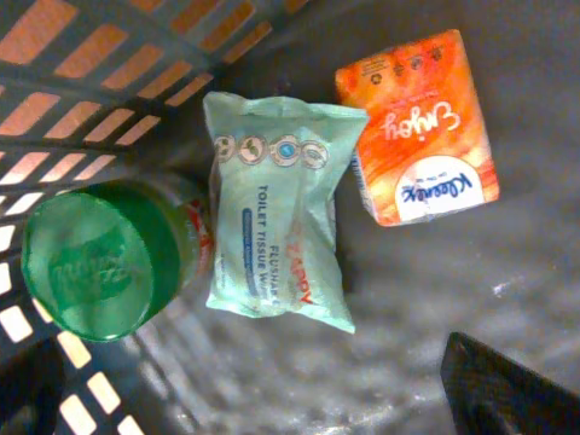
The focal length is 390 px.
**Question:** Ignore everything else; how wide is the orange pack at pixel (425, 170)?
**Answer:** 0.055 meters

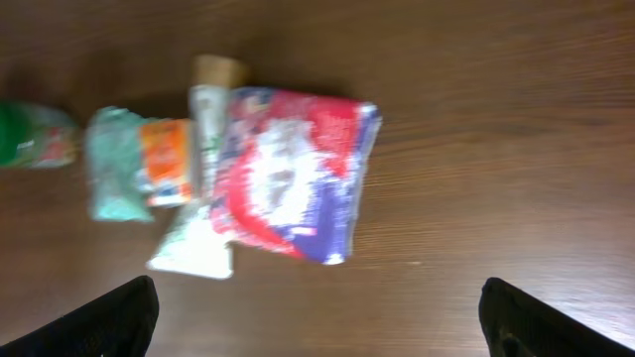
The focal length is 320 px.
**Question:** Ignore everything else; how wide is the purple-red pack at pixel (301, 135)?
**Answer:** 0.120 meters

